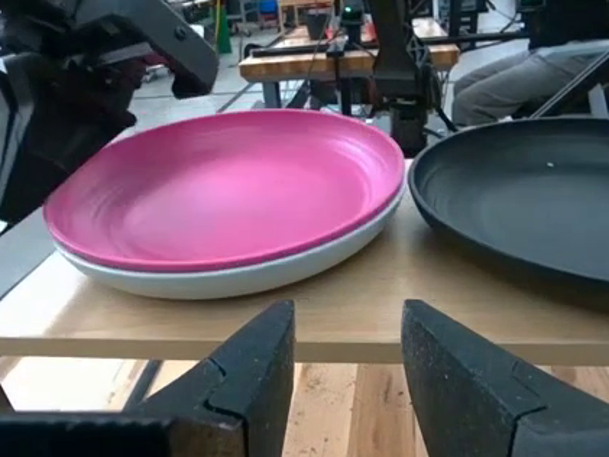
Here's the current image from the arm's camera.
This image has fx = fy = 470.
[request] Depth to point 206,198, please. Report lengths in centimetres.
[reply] 29.7
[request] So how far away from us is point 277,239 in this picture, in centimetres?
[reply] 24.4
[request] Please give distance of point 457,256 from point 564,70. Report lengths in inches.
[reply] 65.5
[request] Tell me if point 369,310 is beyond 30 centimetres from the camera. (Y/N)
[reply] N
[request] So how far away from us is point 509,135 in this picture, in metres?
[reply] 0.322
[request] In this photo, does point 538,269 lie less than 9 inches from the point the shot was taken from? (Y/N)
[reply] Y
